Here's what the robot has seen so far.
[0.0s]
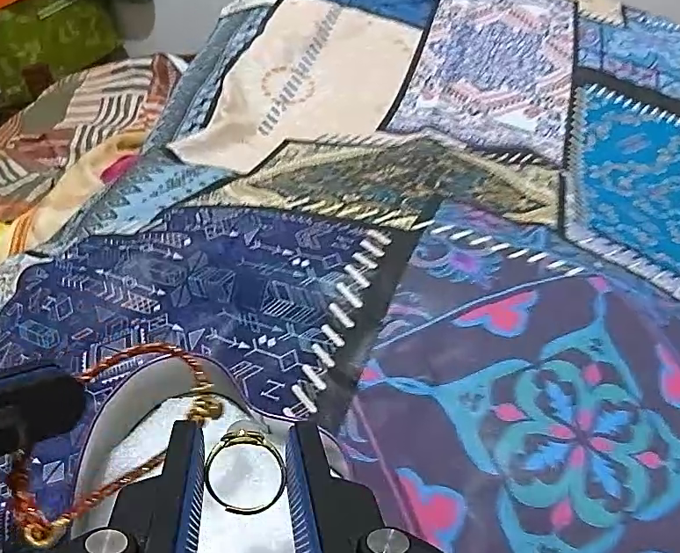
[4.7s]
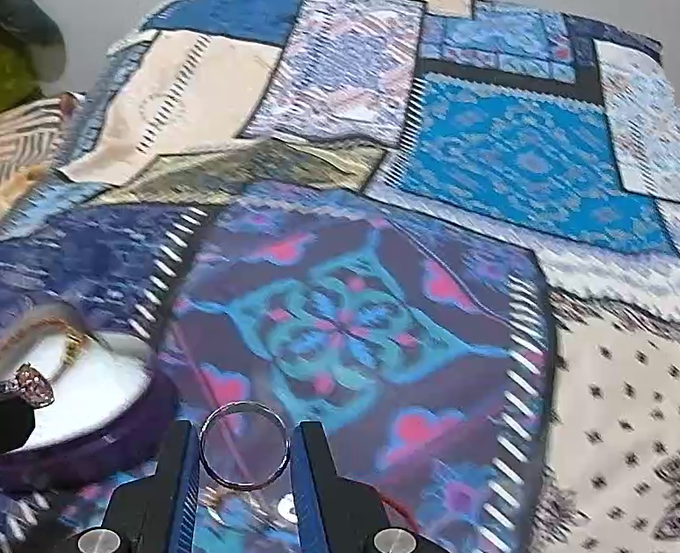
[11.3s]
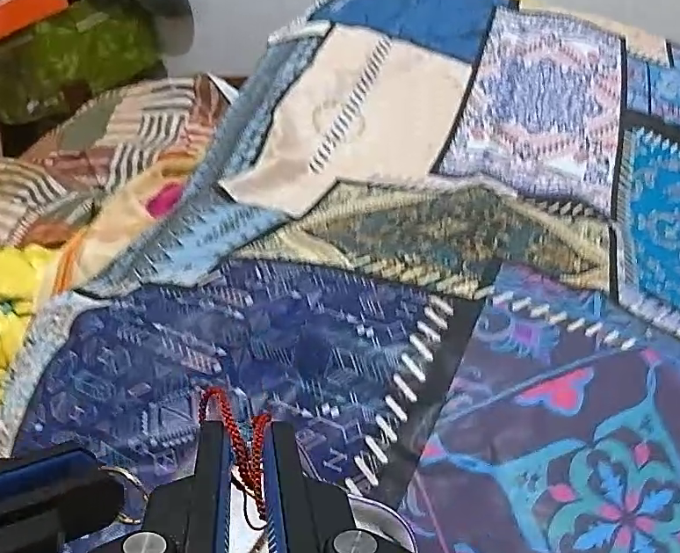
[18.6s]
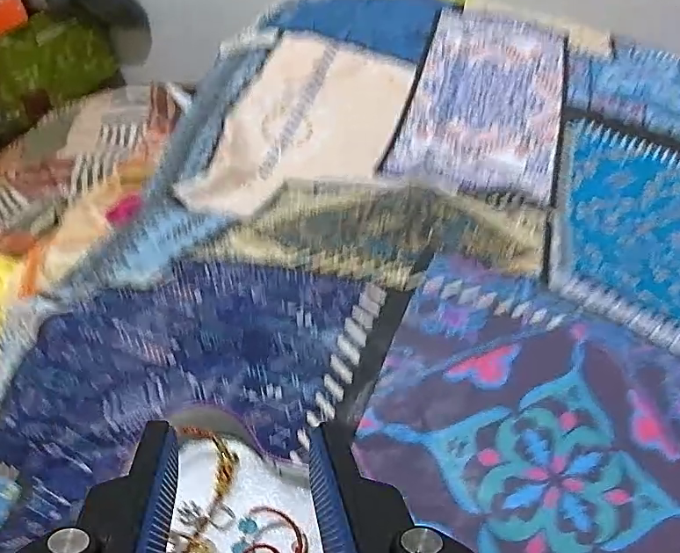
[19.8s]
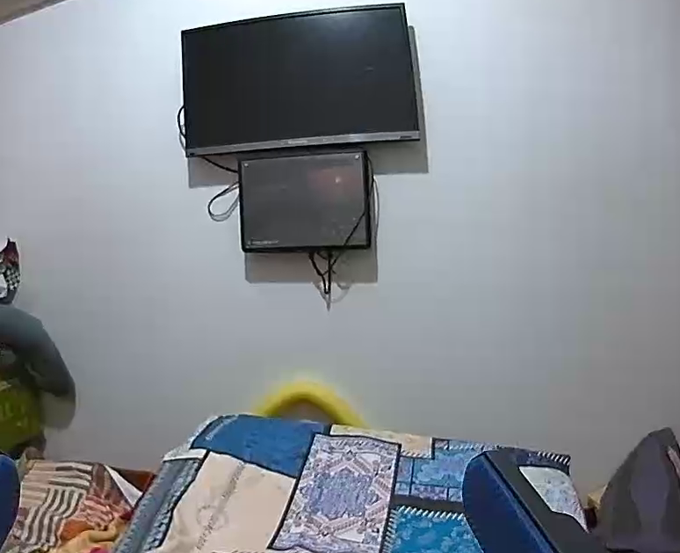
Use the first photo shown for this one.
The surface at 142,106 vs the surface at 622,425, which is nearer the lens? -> That's the surface at 622,425.
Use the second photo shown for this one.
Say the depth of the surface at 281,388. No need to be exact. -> Approximately 249 millimetres.
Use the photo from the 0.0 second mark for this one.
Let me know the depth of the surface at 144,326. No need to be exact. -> Around 249 millimetres.
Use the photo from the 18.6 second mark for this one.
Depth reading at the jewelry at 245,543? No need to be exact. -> Close to 193 millimetres.
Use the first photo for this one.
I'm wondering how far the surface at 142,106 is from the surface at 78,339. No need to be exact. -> 763 millimetres or so.
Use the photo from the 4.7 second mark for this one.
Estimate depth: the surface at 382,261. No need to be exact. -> About 303 millimetres.
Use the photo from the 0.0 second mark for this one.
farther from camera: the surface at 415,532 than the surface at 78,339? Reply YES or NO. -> NO
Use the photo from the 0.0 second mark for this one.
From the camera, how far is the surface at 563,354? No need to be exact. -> Looks like 213 millimetres.
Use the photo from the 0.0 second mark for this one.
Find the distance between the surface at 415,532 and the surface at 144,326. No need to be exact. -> Estimated: 157 millimetres.
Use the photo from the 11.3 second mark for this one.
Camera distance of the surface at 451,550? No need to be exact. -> Depth: 190 millimetres.
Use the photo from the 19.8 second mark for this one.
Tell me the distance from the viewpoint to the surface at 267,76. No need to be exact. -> 1610 millimetres from the camera.
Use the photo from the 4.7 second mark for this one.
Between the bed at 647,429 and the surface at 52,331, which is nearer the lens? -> Closer: the bed at 647,429
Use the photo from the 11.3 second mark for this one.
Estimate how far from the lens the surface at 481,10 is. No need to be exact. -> 619 millimetres or so.
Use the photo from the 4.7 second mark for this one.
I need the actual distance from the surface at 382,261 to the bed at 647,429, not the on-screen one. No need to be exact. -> Roughly 168 millimetres.
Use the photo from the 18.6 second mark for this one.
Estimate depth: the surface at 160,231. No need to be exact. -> Roughly 404 millimetres from the viewpoint.
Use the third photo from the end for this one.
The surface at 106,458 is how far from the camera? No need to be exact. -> It's about 223 millimetres away.
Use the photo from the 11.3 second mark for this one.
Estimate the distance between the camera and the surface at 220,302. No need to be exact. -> Its depth is about 285 millimetres.
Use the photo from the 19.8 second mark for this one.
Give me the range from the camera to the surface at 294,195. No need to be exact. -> 1621 millimetres.
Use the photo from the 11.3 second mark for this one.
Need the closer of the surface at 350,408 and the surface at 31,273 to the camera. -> I'd say the surface at 350,408.
